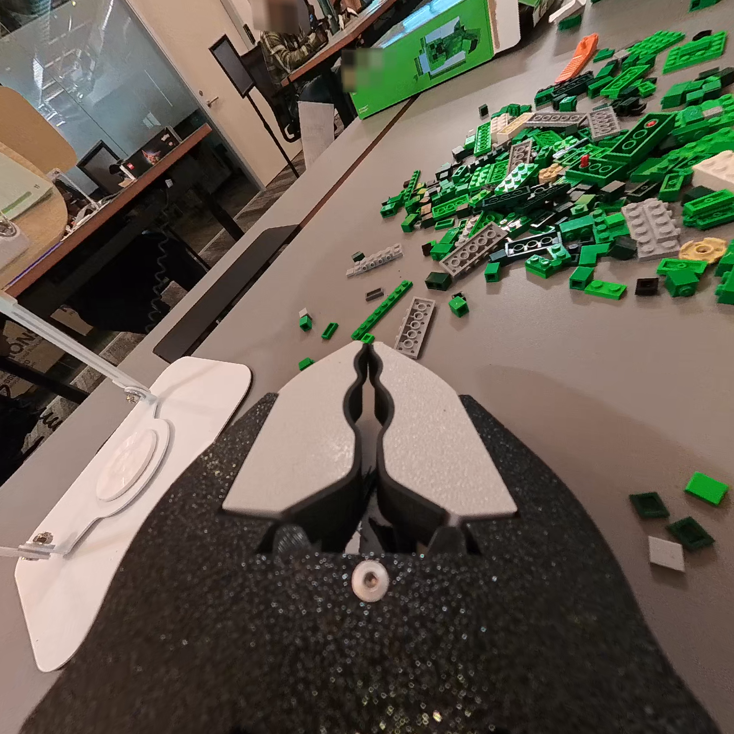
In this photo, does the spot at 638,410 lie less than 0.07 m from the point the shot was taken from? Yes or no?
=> no
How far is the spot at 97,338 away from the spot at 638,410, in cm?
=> About 415.1 cm, straight-line.
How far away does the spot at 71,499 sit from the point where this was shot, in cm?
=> It's 28.4 cm away.
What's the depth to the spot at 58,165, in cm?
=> 110.7 cm from the camera.
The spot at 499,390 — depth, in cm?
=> About 15.9 cm from the camera.
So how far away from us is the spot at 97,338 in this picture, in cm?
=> Depth: 312.8 cm.
